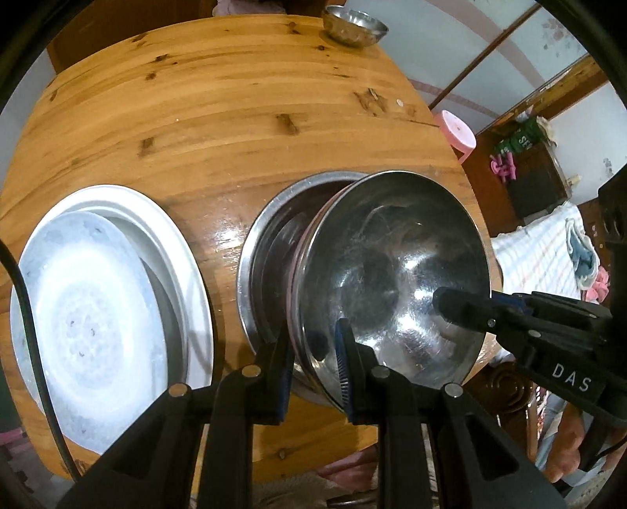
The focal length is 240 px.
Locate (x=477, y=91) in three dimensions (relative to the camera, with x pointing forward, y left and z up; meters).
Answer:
(0.866, -0.965, 1.015)

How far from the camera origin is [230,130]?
0.19 meters

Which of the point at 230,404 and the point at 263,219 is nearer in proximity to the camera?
the point at 230,404

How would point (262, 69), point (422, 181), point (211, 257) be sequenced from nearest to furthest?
point (422, 181) < point (211, 257) < point (262, 69)

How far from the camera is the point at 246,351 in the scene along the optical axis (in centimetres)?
16.5

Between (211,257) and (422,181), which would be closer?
(422,181)

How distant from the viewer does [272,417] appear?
2.57 inches

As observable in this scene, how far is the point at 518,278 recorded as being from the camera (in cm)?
52.9

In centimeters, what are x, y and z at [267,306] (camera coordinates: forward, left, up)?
(13.8, 2.6, -2.3)

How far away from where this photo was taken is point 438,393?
0.218 ft

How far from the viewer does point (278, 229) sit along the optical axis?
5.72 inches

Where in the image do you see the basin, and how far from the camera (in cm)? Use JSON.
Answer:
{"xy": [270, 219], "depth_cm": 13.9}

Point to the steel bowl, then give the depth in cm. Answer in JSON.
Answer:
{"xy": [396, 270], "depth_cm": 14.5}

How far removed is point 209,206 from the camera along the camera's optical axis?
0.576 feet

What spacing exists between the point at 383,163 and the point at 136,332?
0.884 feet

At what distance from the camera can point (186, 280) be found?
5.66 inches

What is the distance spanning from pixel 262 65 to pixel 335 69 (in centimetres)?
10.1

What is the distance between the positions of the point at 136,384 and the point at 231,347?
8.4 centimetres

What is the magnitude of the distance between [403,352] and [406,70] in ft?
3.77
